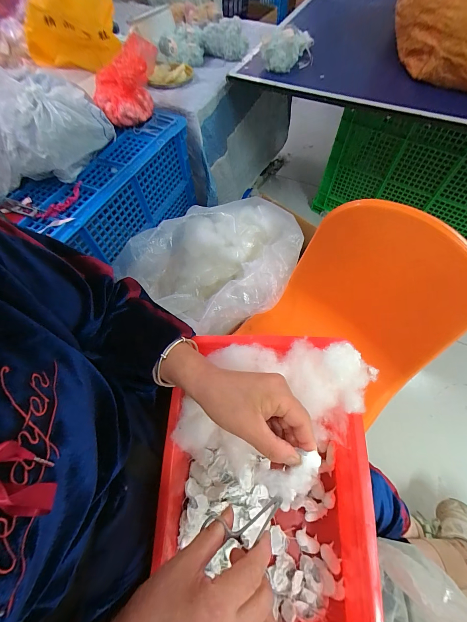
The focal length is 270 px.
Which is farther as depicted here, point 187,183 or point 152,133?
point 187,183

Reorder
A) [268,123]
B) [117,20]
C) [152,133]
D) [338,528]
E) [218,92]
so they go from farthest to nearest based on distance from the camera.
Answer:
[268,123] > [117,20] > [218,92] > [152,133] > [338,528]

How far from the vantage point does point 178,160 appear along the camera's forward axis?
70.8 cm

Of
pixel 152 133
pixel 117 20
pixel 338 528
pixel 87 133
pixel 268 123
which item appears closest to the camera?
pixel 338 528

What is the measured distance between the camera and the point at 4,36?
68.9 cm

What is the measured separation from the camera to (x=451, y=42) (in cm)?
62.3

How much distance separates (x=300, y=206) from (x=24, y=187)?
1074 mm

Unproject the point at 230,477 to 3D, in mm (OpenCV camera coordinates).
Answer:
(-5, 240, 387)

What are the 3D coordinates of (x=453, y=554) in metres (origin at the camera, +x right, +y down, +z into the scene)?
(0.443, 0.490, 0.541)

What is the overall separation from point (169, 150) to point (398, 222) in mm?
542

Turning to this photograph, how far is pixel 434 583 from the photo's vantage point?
334mm

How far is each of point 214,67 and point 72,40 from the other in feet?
1.188

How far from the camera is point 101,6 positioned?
573 millimetres

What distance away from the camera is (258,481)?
0.382m

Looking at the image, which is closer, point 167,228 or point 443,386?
point 167,228

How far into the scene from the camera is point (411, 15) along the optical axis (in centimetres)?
69.2

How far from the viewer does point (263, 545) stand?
0.244 m

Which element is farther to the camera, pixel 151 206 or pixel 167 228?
pixel 151 206

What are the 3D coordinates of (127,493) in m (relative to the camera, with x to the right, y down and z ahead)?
(-0.127, 0.219, 0.323)

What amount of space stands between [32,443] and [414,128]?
1.150m

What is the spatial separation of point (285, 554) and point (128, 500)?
0.222m

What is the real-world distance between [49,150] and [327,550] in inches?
29.99

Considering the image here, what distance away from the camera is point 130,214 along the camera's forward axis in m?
0.617
